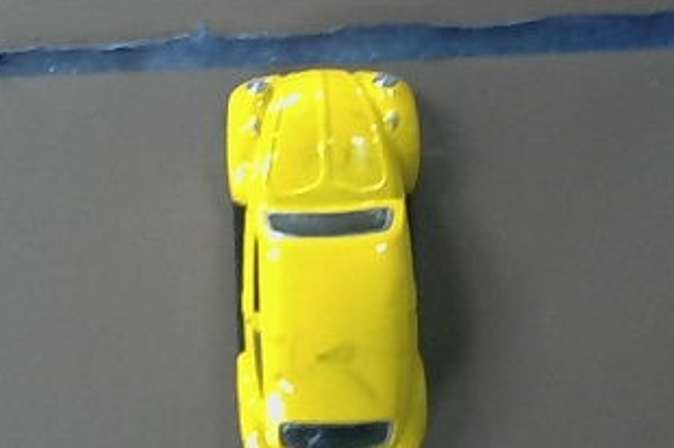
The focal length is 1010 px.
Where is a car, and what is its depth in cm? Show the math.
Position in the image: (322, 140)
Endpoints: (238, 284), (414, 280)
Apparent span = √((414 - 238)² + (284 - 280)²) = 176 px
True span ≈ 4.3 cm
Distance from the camera = focal length × true span / apparent span = 1010 × 4.3 / 176 = 24.7 cm
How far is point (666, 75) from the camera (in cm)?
26.5
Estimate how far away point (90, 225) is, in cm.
27.1
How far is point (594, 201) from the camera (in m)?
0.27
